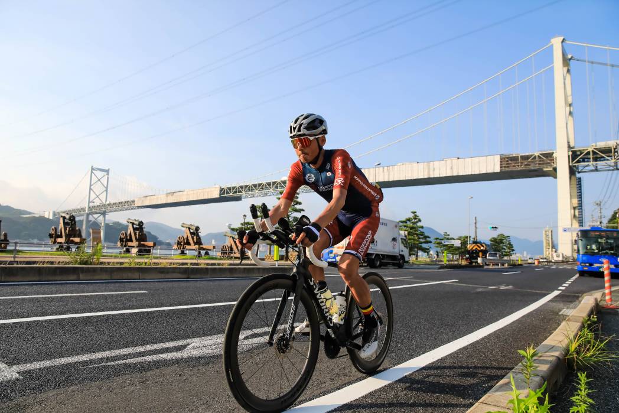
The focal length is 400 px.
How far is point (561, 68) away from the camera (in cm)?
5441

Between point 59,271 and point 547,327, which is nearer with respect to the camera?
point 547,327

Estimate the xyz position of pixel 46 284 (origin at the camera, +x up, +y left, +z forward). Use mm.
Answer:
(-1549, 5229, 7852)

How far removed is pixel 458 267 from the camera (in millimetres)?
27859

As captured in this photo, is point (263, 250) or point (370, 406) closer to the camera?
point (370, 406)

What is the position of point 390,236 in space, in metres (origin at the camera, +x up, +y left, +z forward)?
(-1.93, -5.31, 25.84)

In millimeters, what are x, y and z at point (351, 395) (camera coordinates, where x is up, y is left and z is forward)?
(-1207, -270, 2523)

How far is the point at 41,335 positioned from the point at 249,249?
267 cm

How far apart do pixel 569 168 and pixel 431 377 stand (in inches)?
2358

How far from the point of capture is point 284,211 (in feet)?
9.76

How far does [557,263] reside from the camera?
54.3m

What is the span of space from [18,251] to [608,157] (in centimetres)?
6682

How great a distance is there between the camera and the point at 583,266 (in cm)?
2239

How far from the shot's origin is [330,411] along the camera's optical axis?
225cm

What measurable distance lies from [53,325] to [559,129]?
62.0 m

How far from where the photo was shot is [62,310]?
496 centimetres

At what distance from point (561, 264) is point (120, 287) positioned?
53510mm

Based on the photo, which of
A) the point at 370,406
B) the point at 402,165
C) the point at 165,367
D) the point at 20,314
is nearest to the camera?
the point at 370,406

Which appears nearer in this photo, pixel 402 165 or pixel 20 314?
pixel 20 314

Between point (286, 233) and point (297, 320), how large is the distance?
54cm

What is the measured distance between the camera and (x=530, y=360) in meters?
2.34

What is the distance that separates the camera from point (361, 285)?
2.98m

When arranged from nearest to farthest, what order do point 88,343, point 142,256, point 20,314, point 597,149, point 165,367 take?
point 165,367 < point 88,343 < point 20,314 < point 142,256 < point 597,149
